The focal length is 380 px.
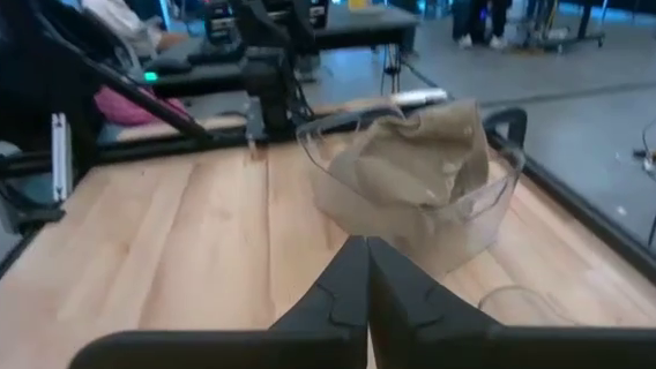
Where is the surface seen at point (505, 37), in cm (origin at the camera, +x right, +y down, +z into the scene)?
(196.3, -162.9, 412.4)

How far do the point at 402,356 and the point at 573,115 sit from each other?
122.13 inches

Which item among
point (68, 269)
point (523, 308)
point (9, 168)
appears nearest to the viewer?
point (523, 308)

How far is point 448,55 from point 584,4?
160.1cm

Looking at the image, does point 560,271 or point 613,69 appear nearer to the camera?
point 560,271

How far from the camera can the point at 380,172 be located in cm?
36.7

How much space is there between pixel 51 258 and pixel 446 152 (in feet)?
1.668

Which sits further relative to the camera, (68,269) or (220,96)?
(220,96)

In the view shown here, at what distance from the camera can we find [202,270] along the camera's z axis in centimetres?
44.0

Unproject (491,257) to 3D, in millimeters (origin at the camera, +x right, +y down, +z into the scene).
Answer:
(185, 83, 421)

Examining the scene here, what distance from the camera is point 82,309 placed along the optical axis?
403mm

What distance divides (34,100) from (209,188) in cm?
38.9

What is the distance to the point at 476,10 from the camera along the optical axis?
402.1 centimetres

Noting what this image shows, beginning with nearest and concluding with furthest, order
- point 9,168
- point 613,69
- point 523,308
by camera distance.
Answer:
point 523,308, point 9,168, point 613,69

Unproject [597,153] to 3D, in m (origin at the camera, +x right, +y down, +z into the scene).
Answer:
(1.568, -0.178, 2.148)

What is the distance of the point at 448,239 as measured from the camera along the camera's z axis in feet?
1.238

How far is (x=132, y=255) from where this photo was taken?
473 mm

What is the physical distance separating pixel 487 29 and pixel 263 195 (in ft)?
14.305

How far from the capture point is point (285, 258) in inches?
17.55

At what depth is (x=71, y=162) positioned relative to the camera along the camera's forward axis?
2.105 ft

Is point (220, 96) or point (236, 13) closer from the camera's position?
point (236, 13)

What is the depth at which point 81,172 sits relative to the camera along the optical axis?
0.677 m

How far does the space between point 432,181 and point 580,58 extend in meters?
4.235
